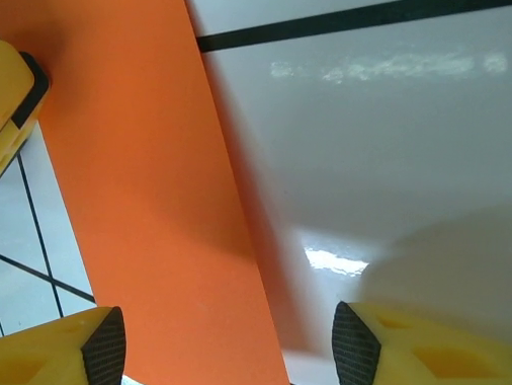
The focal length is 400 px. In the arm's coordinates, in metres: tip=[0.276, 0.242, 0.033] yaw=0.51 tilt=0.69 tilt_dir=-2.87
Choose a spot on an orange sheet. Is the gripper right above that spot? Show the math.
Orange sheet: at (89, 0)
Spot straight below the gripper: (280, 282)
Offset right in the image ~ -0.067 m
Offset up in the image ~ 0.077 m
Image right, in the arm's axes = (cos(yaw), sin(yaw)) = (cos(0.51), sin(0.51)) = (0.873, 0.488)
Image up, in the arm's axes = (-sin(yaw), cos(yaw)) = (-0.488, 0.873)
Move = offset right * image right + offset up * image up = -0.067 * (0.873, 0.488) + 0.077 * (-0.488, 0.873) = (-0.096, 0.035) m
Goal = tip + move = (0.276, 0.242) + (-0.096, 0.035) = (0.180, 0.277) m
Distance to move = sqrt((-0.096)**2 + 0.035**2) = 0.102 m
Lined up (within 0.02 m)? 0.102 >= 0.02, so no
